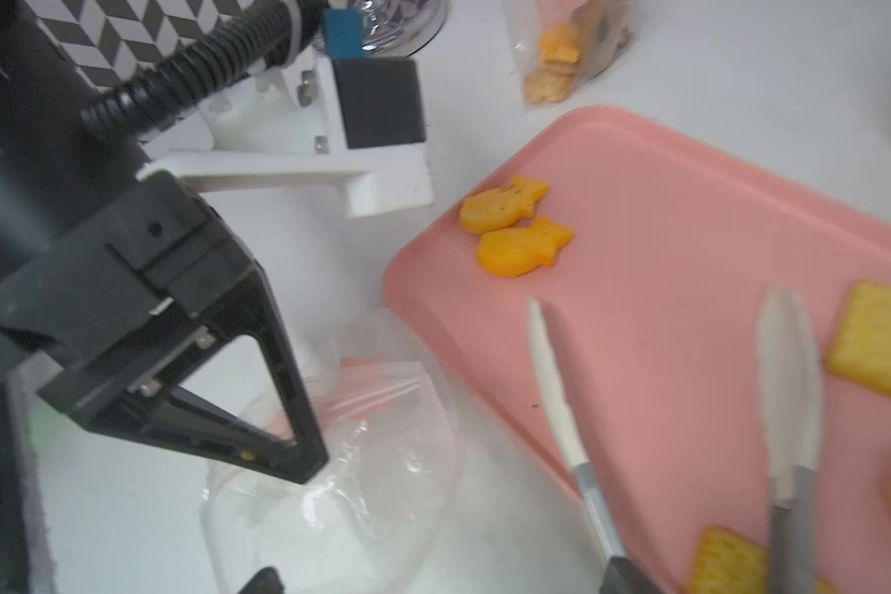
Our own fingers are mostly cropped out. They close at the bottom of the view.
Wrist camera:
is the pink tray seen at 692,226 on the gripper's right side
Yes.
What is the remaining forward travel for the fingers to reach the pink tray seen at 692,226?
About 211 mm.
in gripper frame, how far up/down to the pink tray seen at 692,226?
Up: 28 mm.
